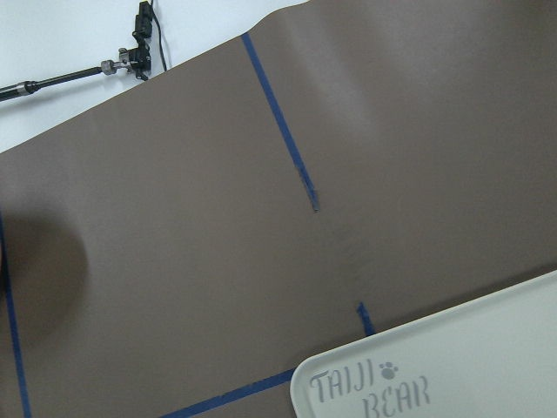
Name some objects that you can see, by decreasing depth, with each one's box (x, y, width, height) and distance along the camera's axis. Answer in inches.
- black camera mount arm: [0, 1, 153, 100]; 25.3 in
- white plastic tray: [291, 272, 266, 146]; 14.3 in

